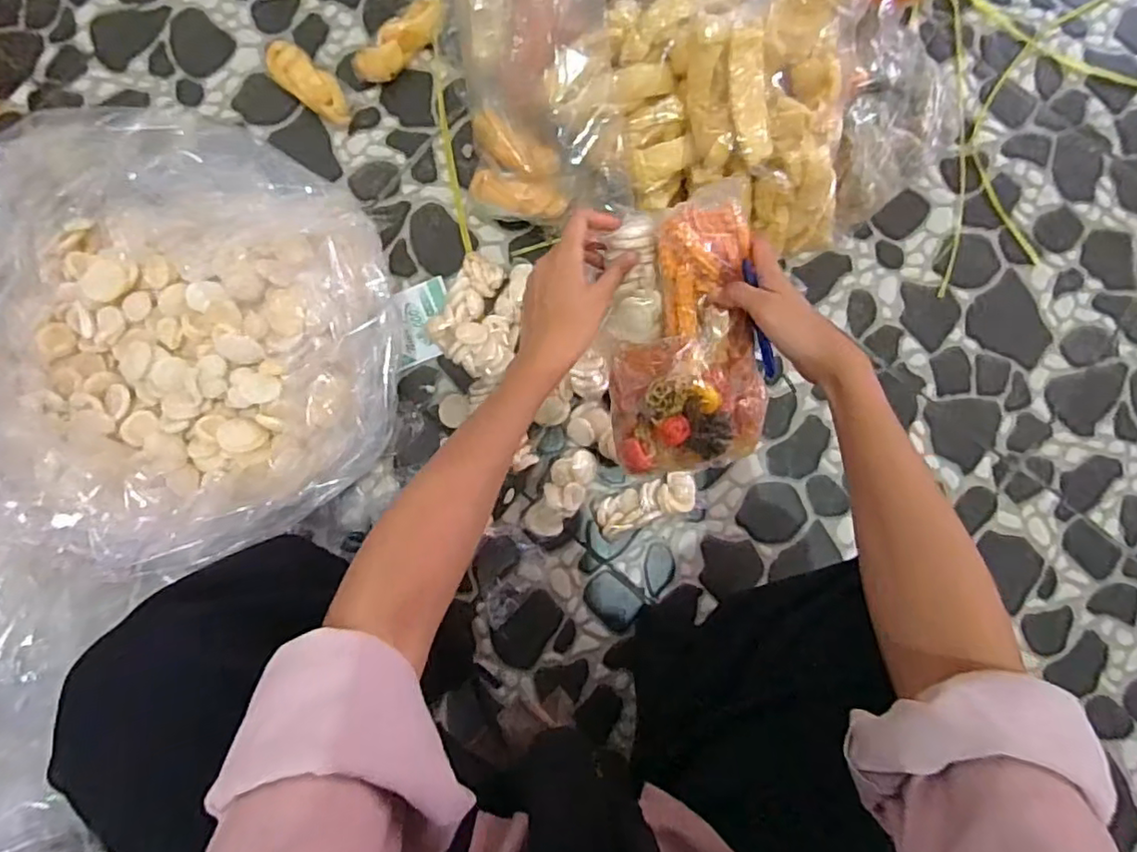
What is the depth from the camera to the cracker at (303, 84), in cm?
74.4
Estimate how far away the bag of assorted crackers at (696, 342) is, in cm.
48.7
